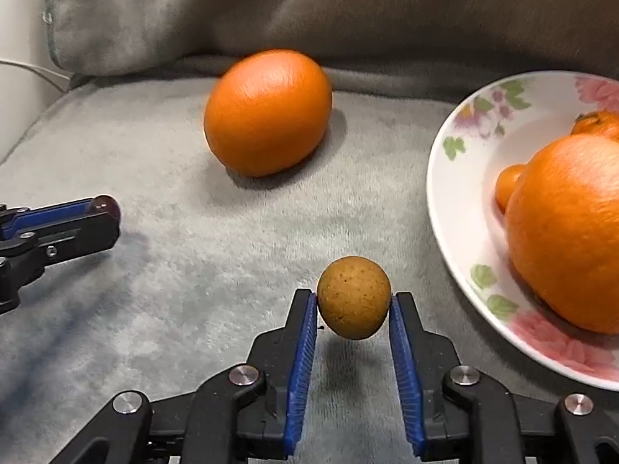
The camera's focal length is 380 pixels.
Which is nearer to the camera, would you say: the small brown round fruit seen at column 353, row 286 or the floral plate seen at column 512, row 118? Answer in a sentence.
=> The small brown round fruit seen at column 353, row 286 and the floral plate seen at column 512, row 118 differ in depth, and the closer of them is the small brown round fruit.
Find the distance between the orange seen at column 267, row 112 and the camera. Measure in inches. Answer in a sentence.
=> The orange seen at column 267, row 112 is at a depth of 6.9 in.
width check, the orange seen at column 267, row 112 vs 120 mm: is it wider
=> Nope
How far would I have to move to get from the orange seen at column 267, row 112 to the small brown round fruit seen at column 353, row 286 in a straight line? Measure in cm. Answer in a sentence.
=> The segment joining the orange seen at column 267, row 112 and the small brown round fruit seen at column 353, row 286 has a length of 10.1 cm.
